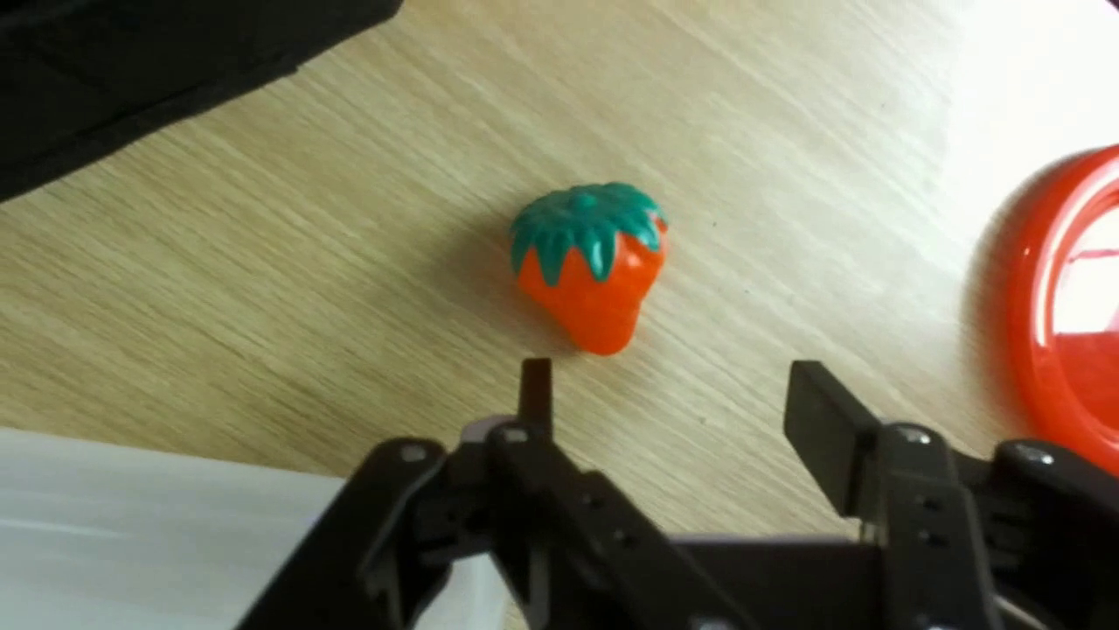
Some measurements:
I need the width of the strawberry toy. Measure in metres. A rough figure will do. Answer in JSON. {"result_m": 0.04}
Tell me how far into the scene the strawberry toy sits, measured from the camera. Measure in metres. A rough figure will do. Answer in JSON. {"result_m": 0.17}
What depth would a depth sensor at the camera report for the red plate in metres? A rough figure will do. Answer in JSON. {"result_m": 0.23}
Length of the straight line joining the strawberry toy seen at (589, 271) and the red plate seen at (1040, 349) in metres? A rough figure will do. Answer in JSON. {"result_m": 0.18}
